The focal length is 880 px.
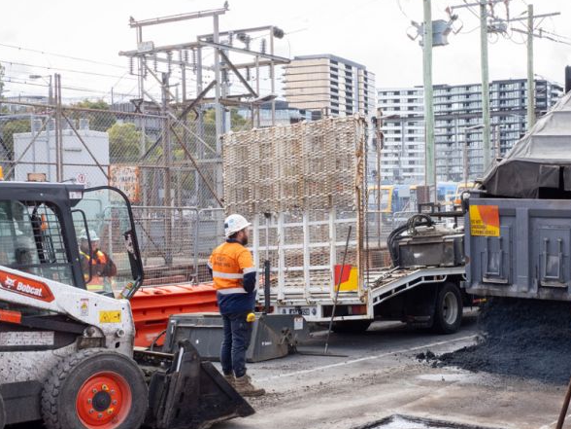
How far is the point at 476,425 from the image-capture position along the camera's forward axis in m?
7.73

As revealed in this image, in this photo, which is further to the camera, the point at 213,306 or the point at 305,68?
the point at 305,68

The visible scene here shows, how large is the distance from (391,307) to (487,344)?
9.20 feet

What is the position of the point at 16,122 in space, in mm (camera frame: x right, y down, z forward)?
(-9750, -3327, 32970)

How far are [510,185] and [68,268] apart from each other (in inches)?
225

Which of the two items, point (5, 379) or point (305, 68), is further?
point (305, 68)

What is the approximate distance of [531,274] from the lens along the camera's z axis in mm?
10261

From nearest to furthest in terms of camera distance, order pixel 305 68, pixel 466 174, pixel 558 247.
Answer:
pixel 558 247 < pixel 466 174 < pixel 305 68

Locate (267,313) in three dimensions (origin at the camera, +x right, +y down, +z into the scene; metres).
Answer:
(-0.24, 1.32, 11.68)

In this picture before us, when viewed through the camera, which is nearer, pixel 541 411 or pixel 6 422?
pixel 6 422

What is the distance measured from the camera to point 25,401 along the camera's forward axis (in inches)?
276

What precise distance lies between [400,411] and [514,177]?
145 inches

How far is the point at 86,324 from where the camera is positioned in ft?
24.3

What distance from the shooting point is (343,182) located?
11993 mm

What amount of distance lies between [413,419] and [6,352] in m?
3.62

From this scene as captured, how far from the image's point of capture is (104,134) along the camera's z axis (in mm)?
22224

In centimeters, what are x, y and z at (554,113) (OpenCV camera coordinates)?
(358, -135, 1152)

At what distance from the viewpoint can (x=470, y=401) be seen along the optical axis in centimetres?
886

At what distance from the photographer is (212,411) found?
25.2 feet

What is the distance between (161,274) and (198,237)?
3.97 feet

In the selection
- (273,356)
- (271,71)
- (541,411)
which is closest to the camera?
(541,411)

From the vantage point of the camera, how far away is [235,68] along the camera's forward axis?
2286cm

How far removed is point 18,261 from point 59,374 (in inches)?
37.1
